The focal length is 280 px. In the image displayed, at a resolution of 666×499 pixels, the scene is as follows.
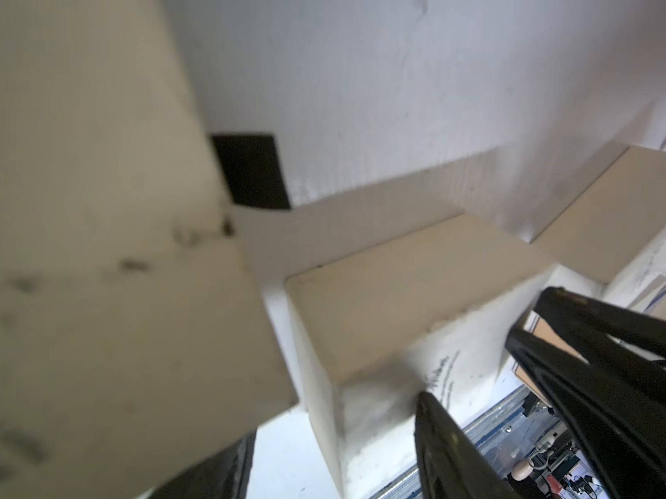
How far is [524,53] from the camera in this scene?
85 millimetres

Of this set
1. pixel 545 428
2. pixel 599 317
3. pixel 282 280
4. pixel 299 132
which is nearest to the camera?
pixel 299 132

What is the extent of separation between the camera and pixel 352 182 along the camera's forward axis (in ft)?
0.26

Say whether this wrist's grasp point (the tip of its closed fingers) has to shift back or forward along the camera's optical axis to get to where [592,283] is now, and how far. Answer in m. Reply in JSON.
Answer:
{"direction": "forward", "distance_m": 0.029}

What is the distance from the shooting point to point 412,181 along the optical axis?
8.9 cm

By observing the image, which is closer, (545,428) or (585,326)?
(585,326)

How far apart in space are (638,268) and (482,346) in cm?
10.6

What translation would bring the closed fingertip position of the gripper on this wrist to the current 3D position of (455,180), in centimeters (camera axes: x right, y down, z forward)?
(4.3, -7.2, 0.3)

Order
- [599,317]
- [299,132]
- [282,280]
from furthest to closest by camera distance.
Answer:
[599,317], [282,280], [299,132]

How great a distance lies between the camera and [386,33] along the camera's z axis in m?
0.06

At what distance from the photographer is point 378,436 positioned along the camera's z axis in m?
0.09

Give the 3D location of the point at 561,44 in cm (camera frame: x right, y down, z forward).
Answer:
(7.4, -6.3, 9.0)

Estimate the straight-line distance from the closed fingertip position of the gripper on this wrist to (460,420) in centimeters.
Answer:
6.6

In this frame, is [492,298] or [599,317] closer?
[492,298]

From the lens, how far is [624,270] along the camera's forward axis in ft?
0.41

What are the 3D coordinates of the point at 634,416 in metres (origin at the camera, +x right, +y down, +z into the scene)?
(0.093, 0.048, 0.086)

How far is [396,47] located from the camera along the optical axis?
66 mm

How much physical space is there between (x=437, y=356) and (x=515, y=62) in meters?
0.09

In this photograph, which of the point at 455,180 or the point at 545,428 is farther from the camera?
the point at 545,428

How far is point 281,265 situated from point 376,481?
0.09 m

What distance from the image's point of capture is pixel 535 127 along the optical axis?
0.343ft

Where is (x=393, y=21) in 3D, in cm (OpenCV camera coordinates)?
(1.4, -4.8, 6.3)

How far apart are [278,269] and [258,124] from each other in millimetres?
38

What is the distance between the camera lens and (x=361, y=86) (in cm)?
6.6

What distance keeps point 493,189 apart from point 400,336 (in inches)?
2.94

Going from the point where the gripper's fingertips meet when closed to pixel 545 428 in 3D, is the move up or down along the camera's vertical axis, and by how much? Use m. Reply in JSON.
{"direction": "down", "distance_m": 0.291}

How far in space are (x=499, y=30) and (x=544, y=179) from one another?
77 millimetres
